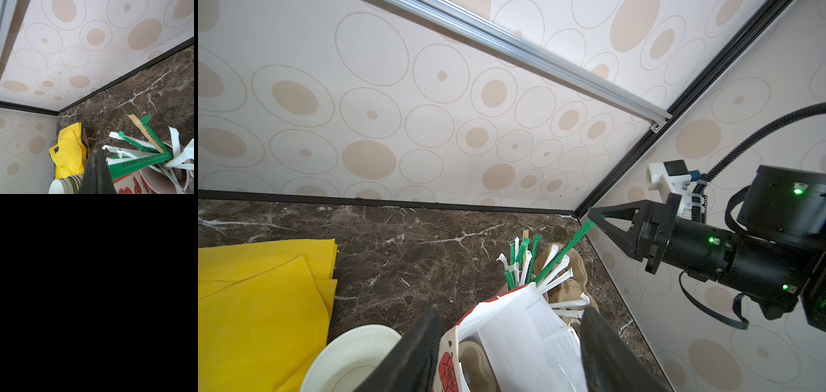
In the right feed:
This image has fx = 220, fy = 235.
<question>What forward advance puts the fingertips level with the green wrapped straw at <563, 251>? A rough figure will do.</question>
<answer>27 cm.</answer>
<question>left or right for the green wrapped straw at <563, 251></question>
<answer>Right.</answer>
